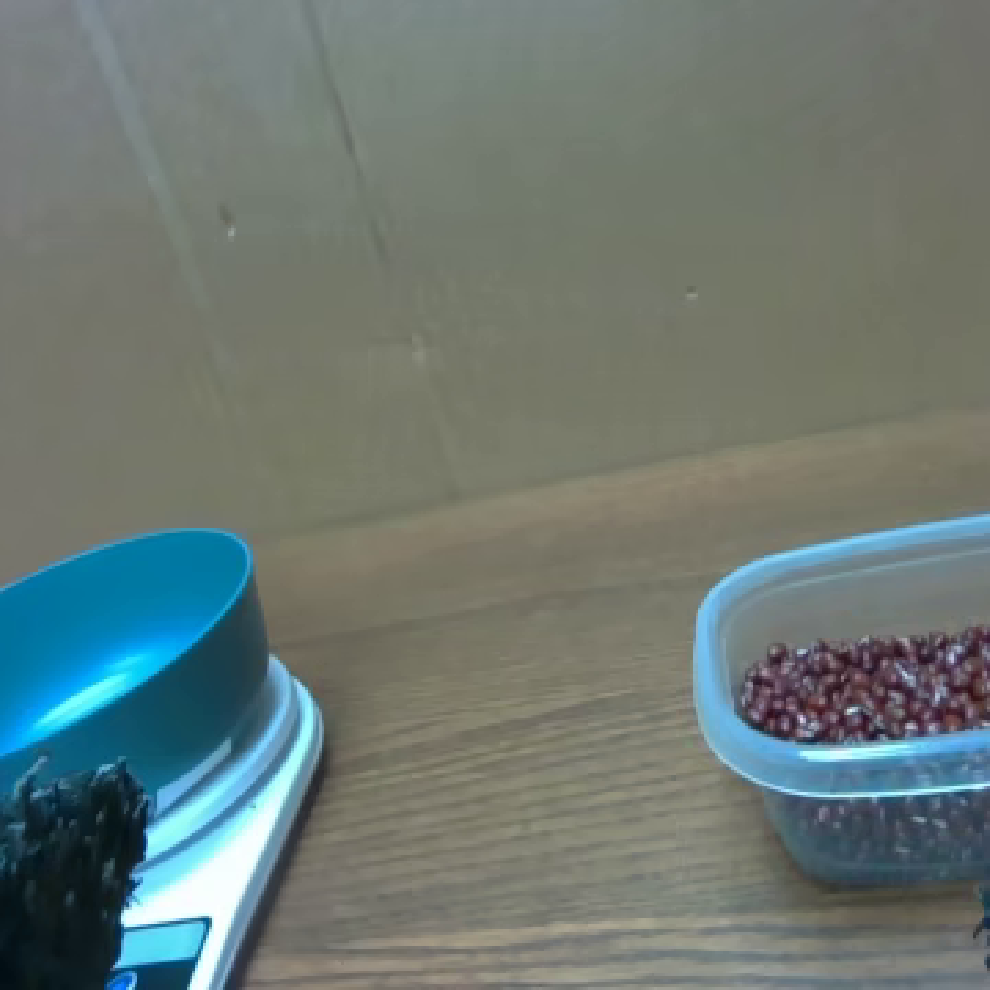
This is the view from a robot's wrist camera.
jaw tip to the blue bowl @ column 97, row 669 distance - 41.6cm
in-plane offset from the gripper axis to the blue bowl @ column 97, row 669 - left by 23.8cm, down by 18.8cm
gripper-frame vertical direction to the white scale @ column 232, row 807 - down
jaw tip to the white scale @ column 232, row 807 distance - 31.3cm
